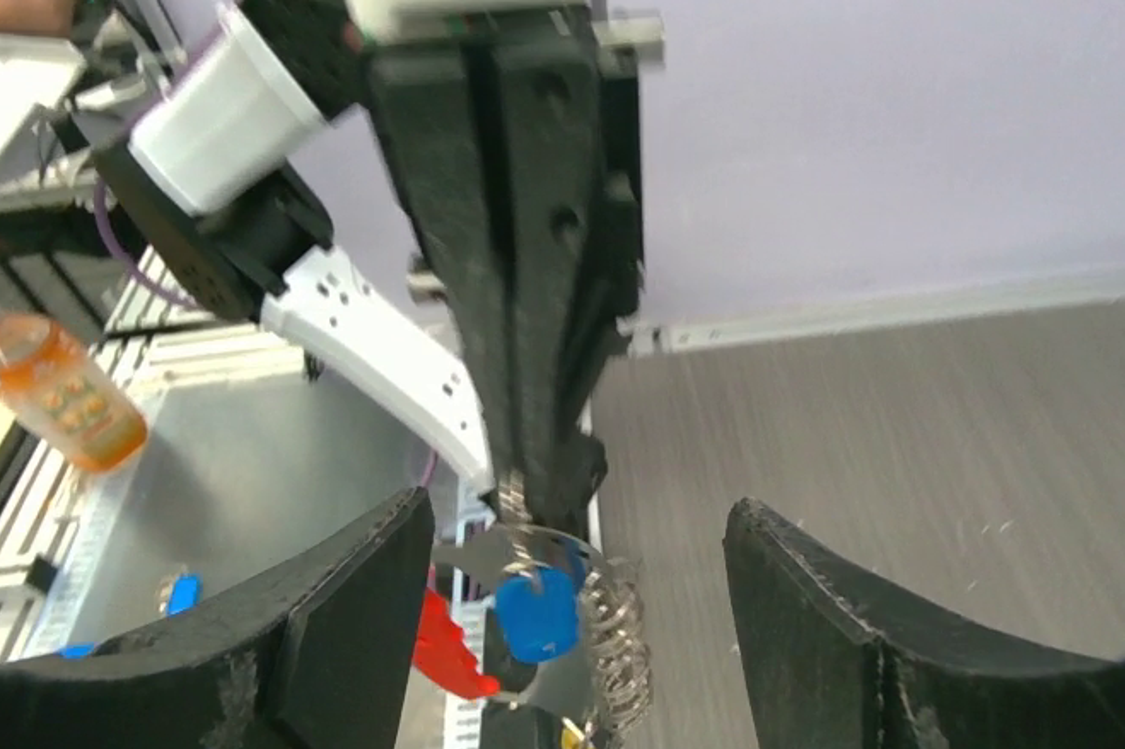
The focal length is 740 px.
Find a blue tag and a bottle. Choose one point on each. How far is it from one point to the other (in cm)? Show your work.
Blue tag: at (536, 613), depth ≈ 20.2 cm
Bottle: at (28, 362), depth ≈ 63.5 cm
Difference in the image plane ≈ 48.5 cm
Depth difference = 63.5 − 20.2 = 43.3 cm
Distance = √(difference in the image plane² + depth difference²) = √(48.5² + 43.3²) = 65.0 cm
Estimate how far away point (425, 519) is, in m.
0.15
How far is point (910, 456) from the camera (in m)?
0.66
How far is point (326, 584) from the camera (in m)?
0.10
